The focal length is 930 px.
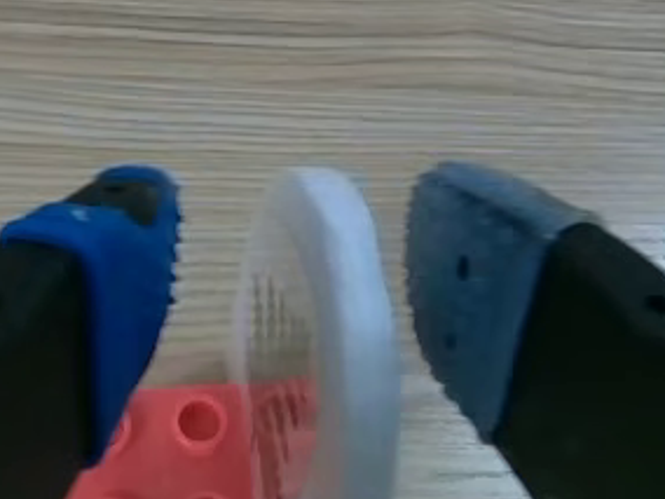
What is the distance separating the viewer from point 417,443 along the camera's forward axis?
0.601 ft

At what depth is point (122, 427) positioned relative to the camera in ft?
0.474

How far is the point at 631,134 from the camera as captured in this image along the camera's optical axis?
0.229 meters

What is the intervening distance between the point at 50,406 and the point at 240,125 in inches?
4.49

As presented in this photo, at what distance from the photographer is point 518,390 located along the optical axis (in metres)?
0.125

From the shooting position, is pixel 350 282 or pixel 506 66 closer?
pixel 350 282

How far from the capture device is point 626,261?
11.3cm

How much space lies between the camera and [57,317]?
0.347 ft

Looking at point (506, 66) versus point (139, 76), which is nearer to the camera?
point (139, 76)

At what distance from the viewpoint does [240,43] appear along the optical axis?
22.2 centimetres

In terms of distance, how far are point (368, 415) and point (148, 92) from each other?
13.4cm

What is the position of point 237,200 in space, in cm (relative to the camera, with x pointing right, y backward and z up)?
(-2.1, -20.1, 1.1)

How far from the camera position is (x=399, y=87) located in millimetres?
224

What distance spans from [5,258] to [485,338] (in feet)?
0.211

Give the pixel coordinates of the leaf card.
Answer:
(314, 373)

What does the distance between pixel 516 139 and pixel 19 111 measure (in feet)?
0.380

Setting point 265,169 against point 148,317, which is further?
point 265,169

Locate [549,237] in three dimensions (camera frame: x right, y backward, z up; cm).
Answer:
(2.6, -11.6, 0.2)
